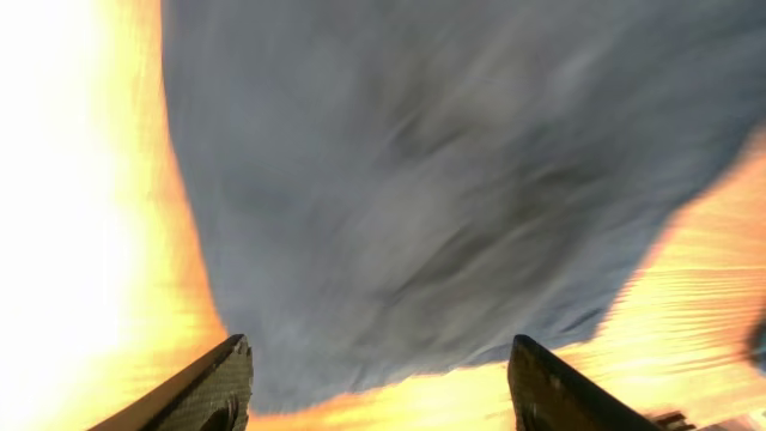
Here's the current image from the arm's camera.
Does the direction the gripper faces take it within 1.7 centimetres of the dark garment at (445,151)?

No

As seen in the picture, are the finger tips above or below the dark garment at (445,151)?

Below

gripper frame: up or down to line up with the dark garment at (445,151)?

Up

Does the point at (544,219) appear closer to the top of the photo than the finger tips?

Yes

